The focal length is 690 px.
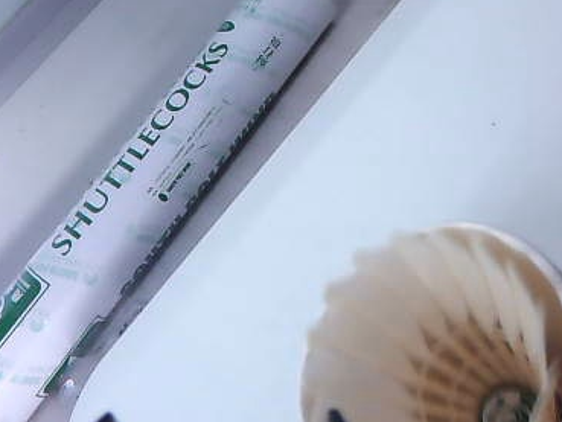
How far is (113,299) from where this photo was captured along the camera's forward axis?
0.505m

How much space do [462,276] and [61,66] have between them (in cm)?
45.1

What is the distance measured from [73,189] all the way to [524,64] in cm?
39.6

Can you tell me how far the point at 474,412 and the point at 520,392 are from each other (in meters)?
0.016

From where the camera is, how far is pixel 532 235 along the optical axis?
0.281 metres

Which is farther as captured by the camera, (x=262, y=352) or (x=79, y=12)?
(x=79, y=12)

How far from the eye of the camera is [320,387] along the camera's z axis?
185 millimetres

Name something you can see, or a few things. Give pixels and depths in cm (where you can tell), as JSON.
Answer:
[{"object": "badminton", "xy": [448, 364]}, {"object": "shuttlecock tube", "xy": [162, 185], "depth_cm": 49.9}]

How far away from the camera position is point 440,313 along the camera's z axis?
0.189 meters

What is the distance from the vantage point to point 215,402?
0.333 m

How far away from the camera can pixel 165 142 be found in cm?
50.2

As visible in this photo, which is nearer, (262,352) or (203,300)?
(262,352)

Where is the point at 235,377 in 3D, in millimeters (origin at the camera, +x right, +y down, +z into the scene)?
(-21, 78, 335)

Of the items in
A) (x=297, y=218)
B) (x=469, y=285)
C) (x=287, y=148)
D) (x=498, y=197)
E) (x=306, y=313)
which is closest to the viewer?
(x=469, y=285)

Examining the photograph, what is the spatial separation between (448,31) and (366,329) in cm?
24.5

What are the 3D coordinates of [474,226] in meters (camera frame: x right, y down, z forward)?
(0.051, 0.004, 0.182)

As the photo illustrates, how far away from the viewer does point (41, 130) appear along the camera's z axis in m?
0.562

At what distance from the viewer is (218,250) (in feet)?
1.292
